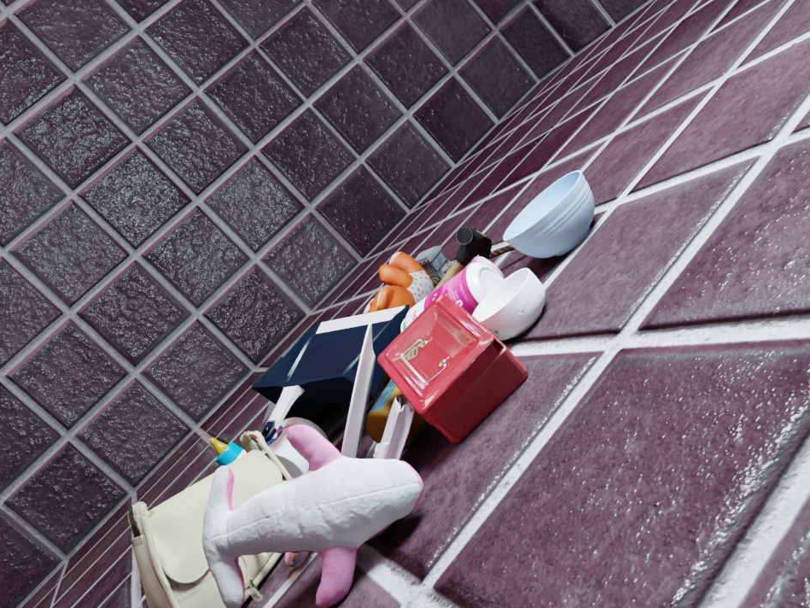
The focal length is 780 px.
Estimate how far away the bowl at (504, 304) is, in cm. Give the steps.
Opposite edges: (539, 279), (489, 330)
Real span ≈ 9.4 cm
Apparent span = √((539 − 489)² + (330 − 279)²) = 71 px
Distance from the camera = focal length × real span ÷ apparent span = 780 × 9.4 ÷ 71 = 103.3 cm
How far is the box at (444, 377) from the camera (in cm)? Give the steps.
Opposite edges: (409, 325), (492, 411)
Real span ≈ 14.2 cm
Apparent span = √((492 − 409)² + (411 − 325)²) = 120 px
Distance from the camera = focal length × real span ÷ apparent span = 780 × 14.2 ÷ 120 = 92.3 cm
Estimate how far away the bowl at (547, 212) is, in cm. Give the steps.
Opposite edges: (514, 248), (588, 182)
Real span ≈ 14.8 cm
Apparent span = √((588 − 514)² + (248 − 182)²) = 99 px
Distance from the camera = focal length × real span ÷ apparent span = 780 × 14.8 ÷ 99 = 116.6 cm
